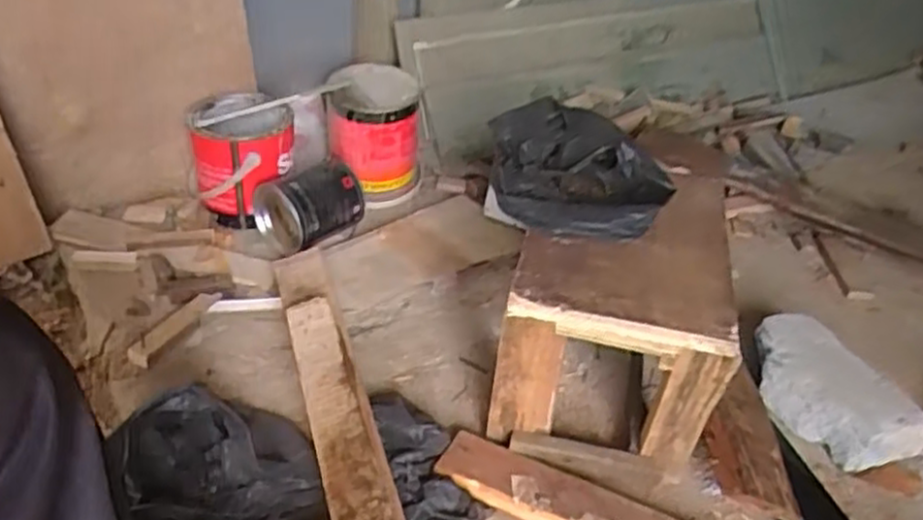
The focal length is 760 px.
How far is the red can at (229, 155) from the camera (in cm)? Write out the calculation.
Opposite edges: (235, 92), (235, 216)
Actual size ≈ 18.8 cm
Size in pixels = 216 - 92 = 124 px
Distance from the camera = focal length · actual size / size in pixels = 760 · 18.8 / 124 = 115.2 cm
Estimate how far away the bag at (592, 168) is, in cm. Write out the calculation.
Opposite edges: (487, 190), (676, 190)
Actual size ≈ 21.5 cm
Size in pixels = 676 - 487 = 189 px
Distance from the camera = focal length · actual size / size in pixels = 760 · 21.5 / 189 = 86.5 cm
